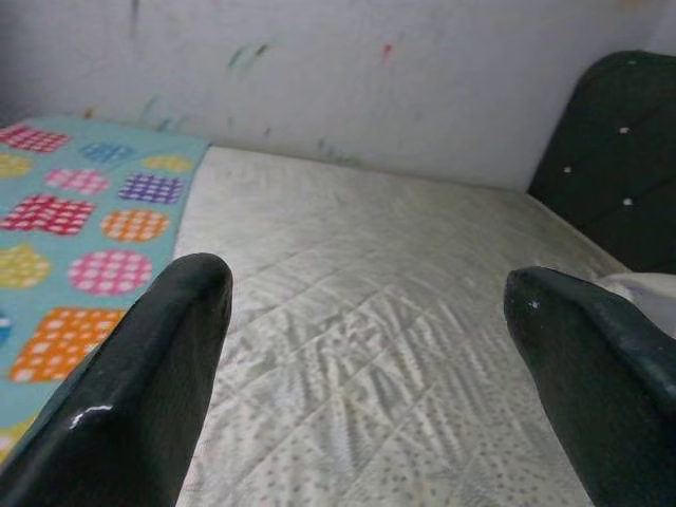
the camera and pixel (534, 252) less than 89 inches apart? Yes
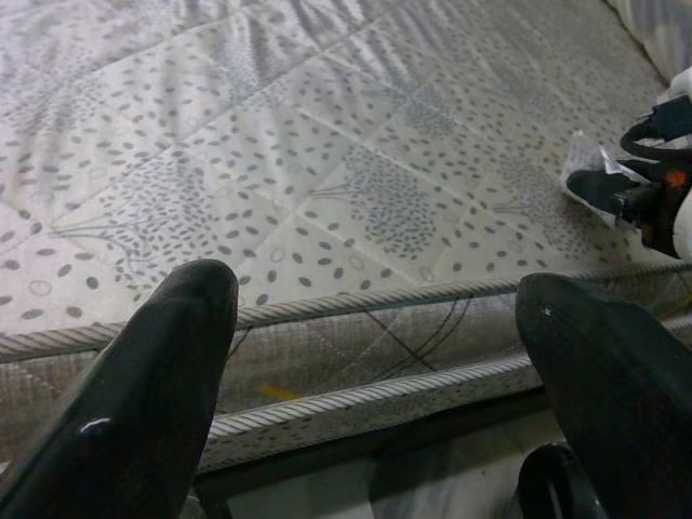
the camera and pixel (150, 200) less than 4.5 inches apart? No
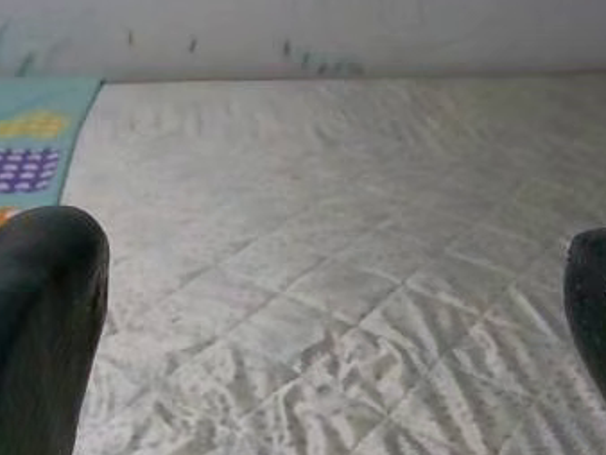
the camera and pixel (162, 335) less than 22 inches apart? No
